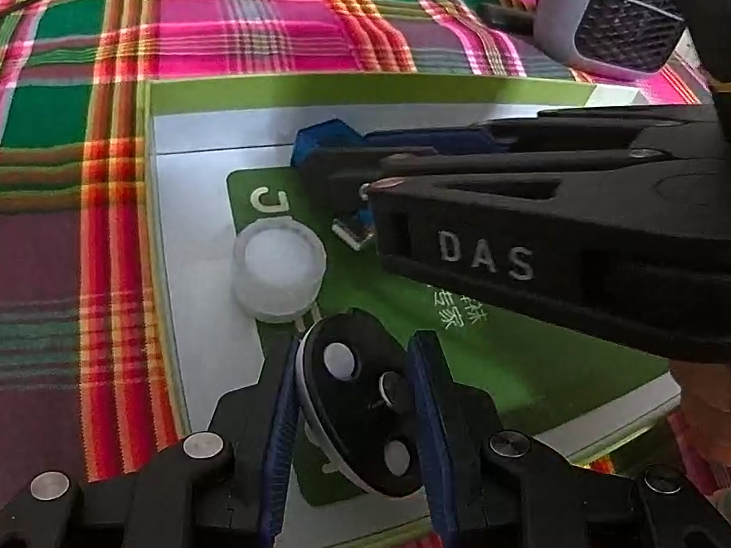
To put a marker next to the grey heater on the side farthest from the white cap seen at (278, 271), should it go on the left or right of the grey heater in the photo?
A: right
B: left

A

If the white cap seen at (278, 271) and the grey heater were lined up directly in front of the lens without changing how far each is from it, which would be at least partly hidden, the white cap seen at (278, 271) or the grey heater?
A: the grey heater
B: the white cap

A

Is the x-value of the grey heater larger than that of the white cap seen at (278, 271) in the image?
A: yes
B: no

A

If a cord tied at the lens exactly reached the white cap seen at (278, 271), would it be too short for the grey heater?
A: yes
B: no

A

